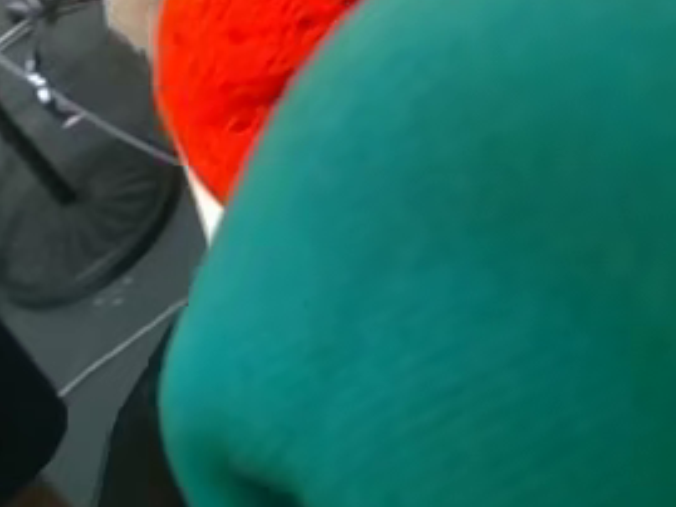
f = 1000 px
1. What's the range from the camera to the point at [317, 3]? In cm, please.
Somewhere near 6.5 cm.
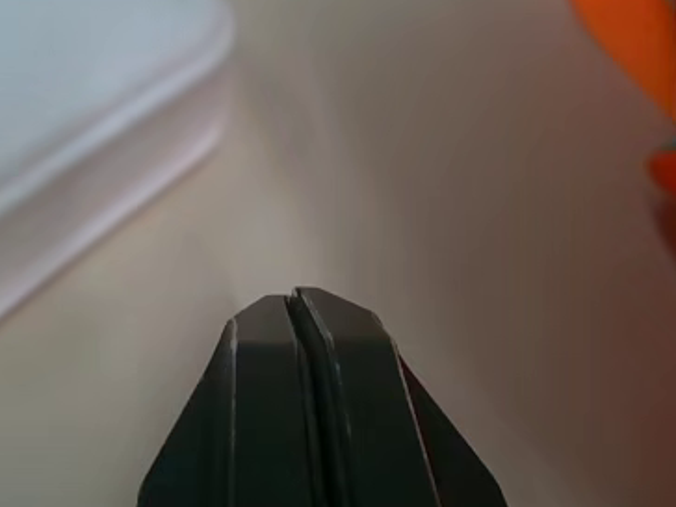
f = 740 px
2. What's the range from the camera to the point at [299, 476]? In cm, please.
Somewhere near 6.1 cm.
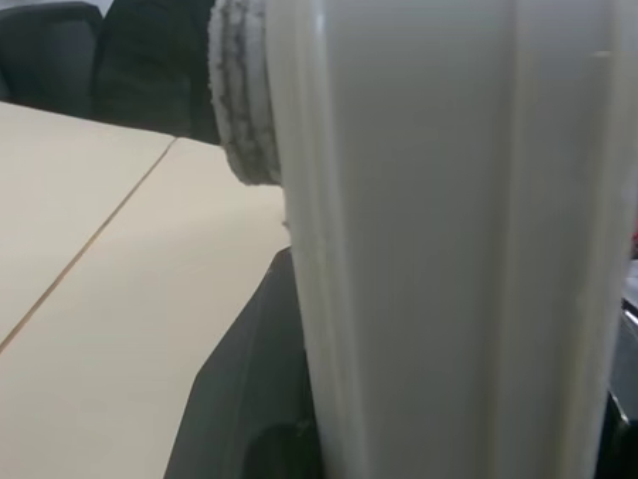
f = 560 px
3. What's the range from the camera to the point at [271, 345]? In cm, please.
Somewhere near 6.7 cm.
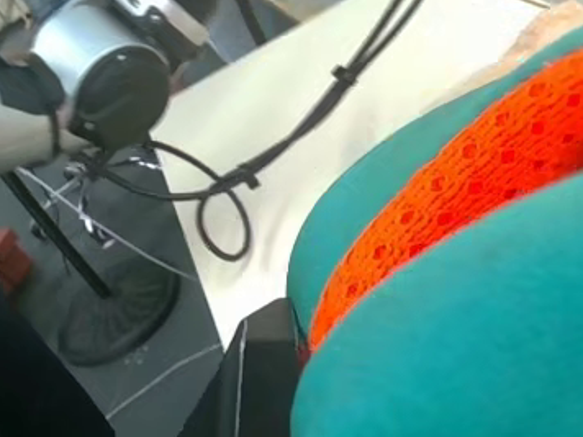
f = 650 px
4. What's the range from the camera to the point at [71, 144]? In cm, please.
Somewhere near 36.0 cm.
